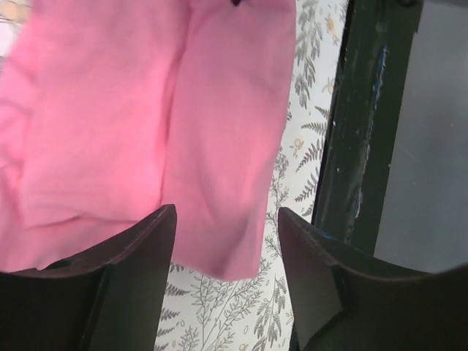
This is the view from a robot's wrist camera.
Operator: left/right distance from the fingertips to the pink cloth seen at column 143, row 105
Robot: left 5.8 cm
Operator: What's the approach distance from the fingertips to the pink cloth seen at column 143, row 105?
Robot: roughly 8.5 cm
